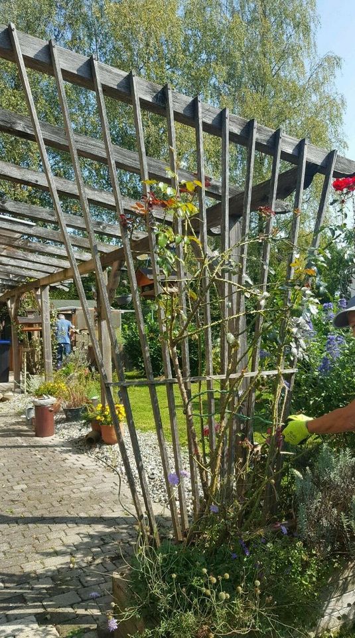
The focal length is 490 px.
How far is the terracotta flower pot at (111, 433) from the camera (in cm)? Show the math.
Edge pixels: (100, 432), (124, 432)
True span ≈ 30.6 cm
Span in pixels = 124 - 100 = 24 px
Distance from the camera = focal length * true span / span in pixels = 490 * 30.6 / 24 = 624.8 cm
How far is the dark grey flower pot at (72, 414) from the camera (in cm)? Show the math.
Edge pixels: (63, 410), (84, 410)
True span ≈ 35.4 cm
Span in pixels = 84 - 63 = 21 px
Distance from the camera = focal length * true span / span in pixels = 490 * 35.4 / 21 = 826.0 cm
